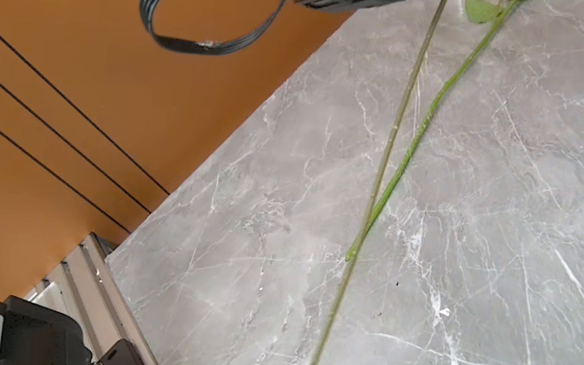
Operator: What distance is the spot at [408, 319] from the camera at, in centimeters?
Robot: About 32.9 centimeters
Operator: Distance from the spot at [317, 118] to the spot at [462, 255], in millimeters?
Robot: About 270 millimeters
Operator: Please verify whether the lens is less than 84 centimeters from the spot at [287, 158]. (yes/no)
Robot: Yes
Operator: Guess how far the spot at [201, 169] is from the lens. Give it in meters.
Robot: About 0.615 meters
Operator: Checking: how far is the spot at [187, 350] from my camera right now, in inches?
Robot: About 17.0 inches
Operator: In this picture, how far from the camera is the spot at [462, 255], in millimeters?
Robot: About 338 millimeters
